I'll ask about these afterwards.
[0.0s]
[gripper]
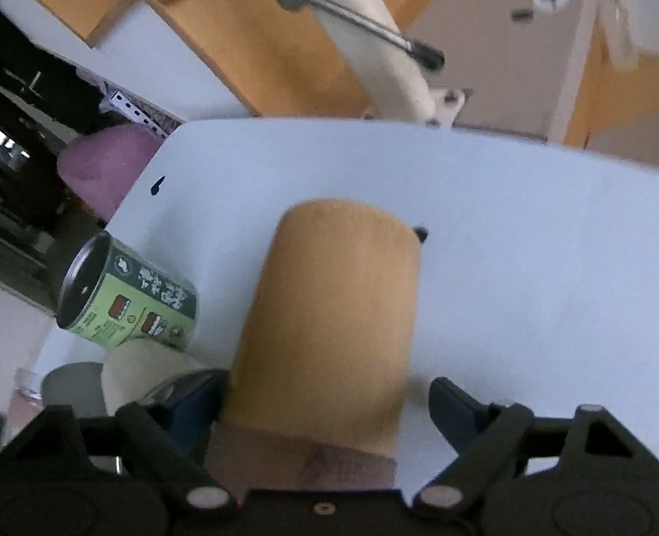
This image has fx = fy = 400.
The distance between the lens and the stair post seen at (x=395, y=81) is 28 centimeters.
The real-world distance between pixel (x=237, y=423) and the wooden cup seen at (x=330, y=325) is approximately 4 centimeters.
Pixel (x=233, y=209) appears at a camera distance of 31 centimeters.
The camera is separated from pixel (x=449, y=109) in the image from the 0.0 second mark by 31 centimeters.
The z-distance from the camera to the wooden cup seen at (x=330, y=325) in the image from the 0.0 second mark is 13 centimeters.
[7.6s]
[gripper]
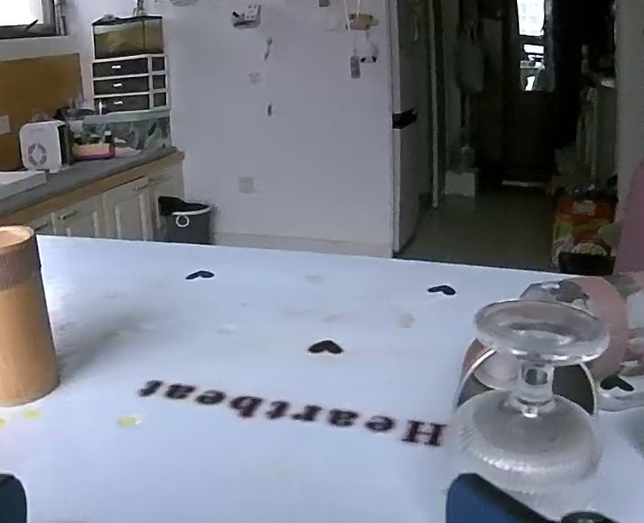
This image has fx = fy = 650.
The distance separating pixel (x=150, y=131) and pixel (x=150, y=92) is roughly 20 centimeters.
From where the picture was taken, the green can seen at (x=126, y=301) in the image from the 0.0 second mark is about 22 centimeters away.
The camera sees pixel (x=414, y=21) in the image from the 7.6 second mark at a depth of 322 centimeters.
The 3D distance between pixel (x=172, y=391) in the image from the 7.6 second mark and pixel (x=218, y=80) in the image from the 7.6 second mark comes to 284 centimeters.
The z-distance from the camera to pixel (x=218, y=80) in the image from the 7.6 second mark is 309 centimeters.
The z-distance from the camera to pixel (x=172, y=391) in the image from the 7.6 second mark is 45 centimeters.
